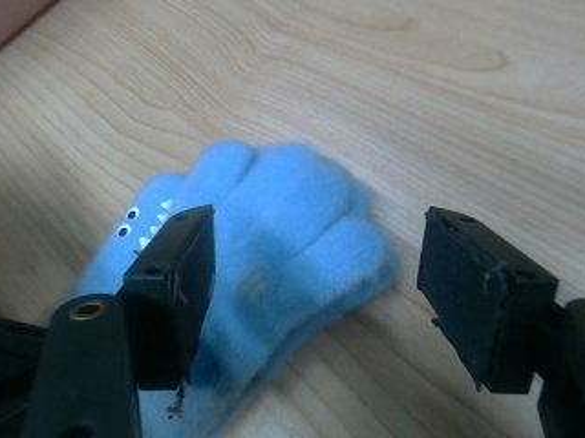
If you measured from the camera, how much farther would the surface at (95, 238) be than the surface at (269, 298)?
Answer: approx. 0.041 m
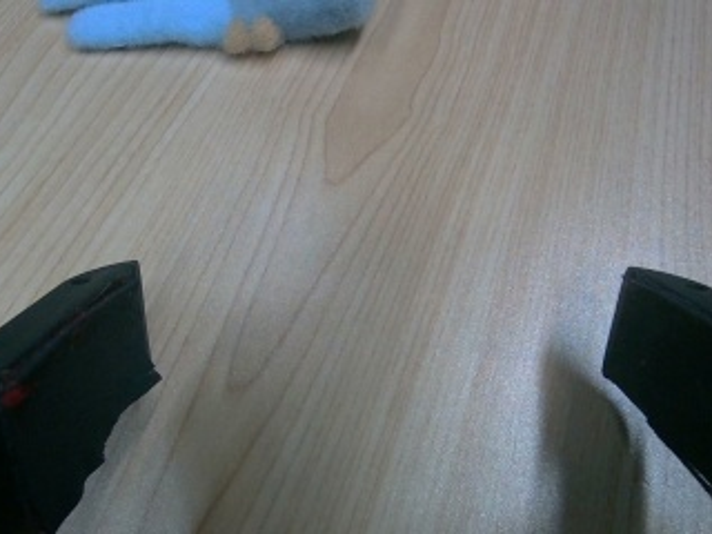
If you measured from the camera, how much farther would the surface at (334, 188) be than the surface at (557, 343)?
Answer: approx. 0.022 m
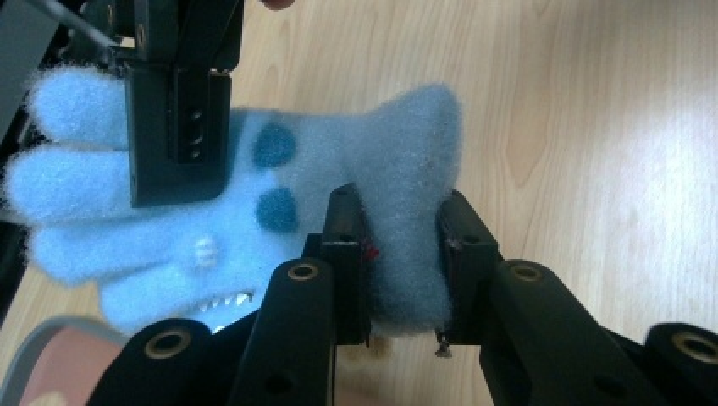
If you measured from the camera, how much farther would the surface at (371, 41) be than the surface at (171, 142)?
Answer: approx. 0.209 m
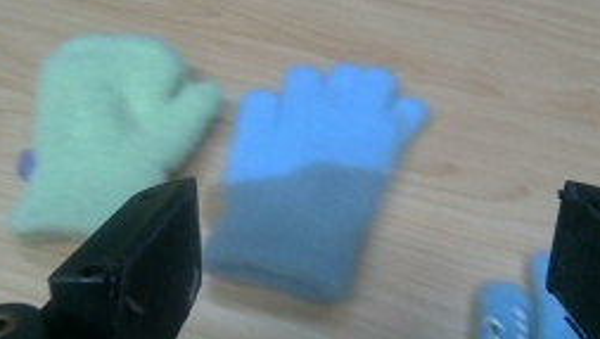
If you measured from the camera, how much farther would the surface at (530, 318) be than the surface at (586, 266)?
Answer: approx. 0.099 m
